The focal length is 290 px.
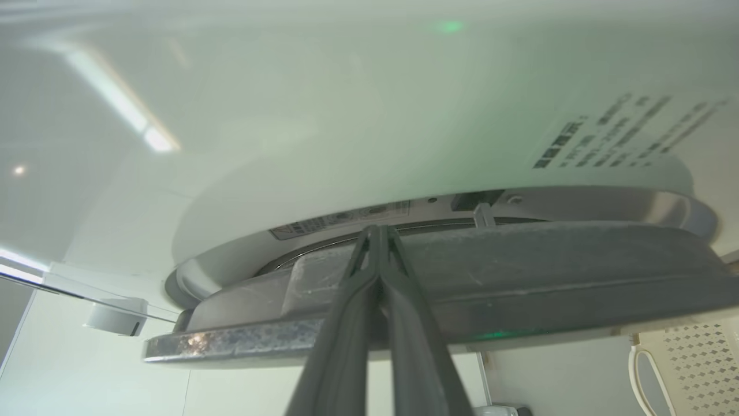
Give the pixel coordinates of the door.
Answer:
[548, 271]

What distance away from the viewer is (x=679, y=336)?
33.7 centimetres

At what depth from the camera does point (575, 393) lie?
2.127 ft

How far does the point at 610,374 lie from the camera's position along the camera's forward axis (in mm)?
550
